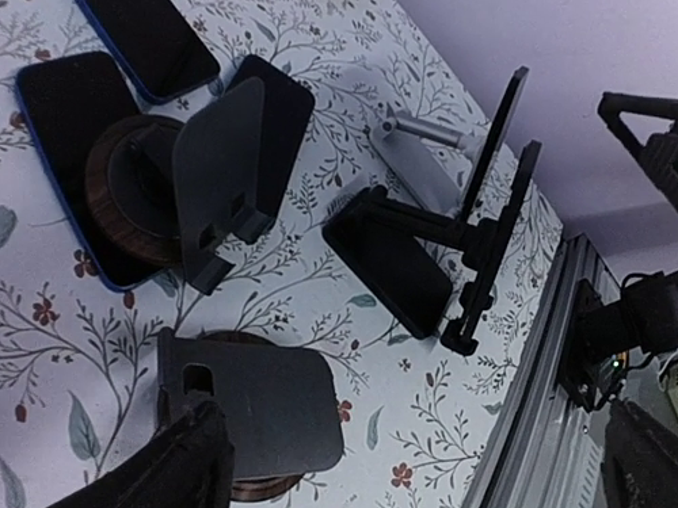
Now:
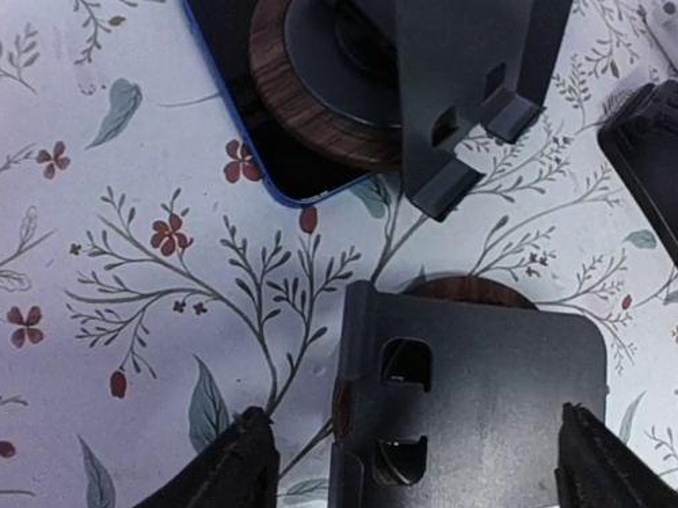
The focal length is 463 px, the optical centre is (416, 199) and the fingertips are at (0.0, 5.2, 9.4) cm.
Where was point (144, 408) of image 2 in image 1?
[39, 428]
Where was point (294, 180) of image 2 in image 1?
[120, 274]
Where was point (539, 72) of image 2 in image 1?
[275, 190]
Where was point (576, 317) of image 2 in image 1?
[307, 351]
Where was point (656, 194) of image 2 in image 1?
[372, 268]
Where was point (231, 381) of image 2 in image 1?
[92, 405]
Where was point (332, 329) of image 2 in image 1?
[151, 368]
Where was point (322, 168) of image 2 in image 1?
[136, 265]
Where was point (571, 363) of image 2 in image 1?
[305, 379]
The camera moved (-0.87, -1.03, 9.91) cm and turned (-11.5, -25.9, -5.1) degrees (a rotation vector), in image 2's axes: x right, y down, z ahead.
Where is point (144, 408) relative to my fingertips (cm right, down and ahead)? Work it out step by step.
Same point in image 1: (39, 428)
Lens distortion: too large to triangulate
Depth ≈ 11.3 cm
Right of the camera ≈ -8.2 cm
Down from the camera ≈ 6.3 cm
Offset = (right, down, depth) − fingertips = (-8.2, 6.3, 11.3) − (0.0, 5.2, 9.4) = (-8.2, 1.1, 1.9) cm
Would the fingertips close on that exact spot? no
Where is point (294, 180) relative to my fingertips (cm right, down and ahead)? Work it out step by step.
Same point in image 1: (120, 274)
Lens distortion: too large to triangulate
Depth ≈ 14.5 cm
Right of the camera = (x − centre x) × depth ÷ focal length = (294 − 416) × 14.5 ÷ 463 = -3.8 cm
Down from the camera = (y − centre y) × depth ÷ focal length = (180 − 199) × 14.5 ÷ 463 = -0.6 cm
Offset = (right, down, depth) − fingertips = (-3.8, -0.6, 14.5) − (0.0, 5.2, 9.4) = (-3.8, -5.8, 5.1) cm
Would the fingertips close on that exact spot? no
